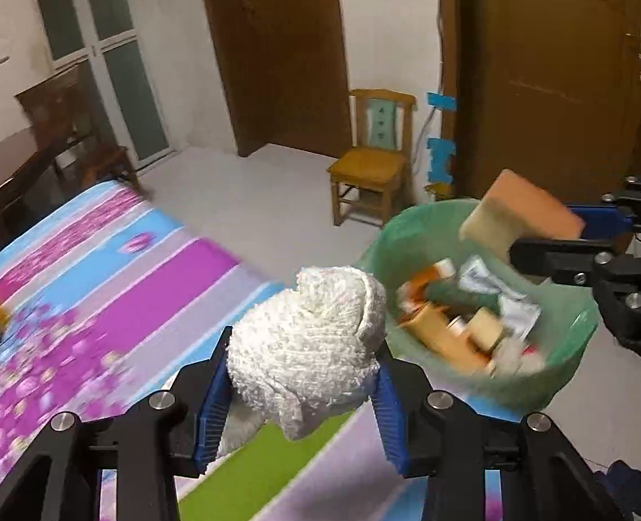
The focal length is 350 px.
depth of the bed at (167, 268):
34.7 cm
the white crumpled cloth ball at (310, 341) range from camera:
8.9 cm
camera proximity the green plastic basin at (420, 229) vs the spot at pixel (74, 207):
the green plastic basin at (420, 229)
